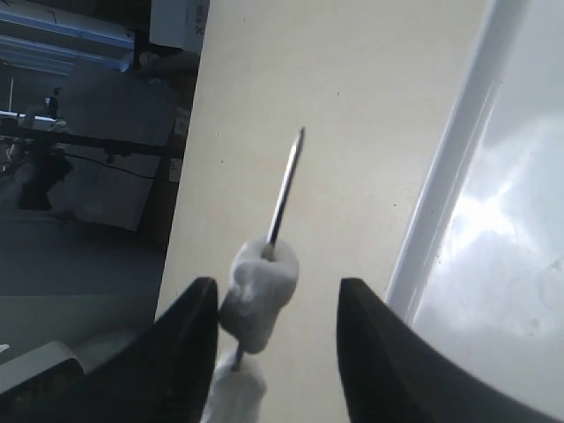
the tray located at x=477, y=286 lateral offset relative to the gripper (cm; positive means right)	10
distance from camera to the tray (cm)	21
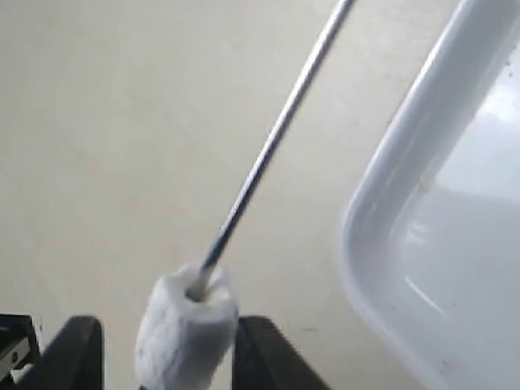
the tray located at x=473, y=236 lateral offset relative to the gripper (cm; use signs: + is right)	9
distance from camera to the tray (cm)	20
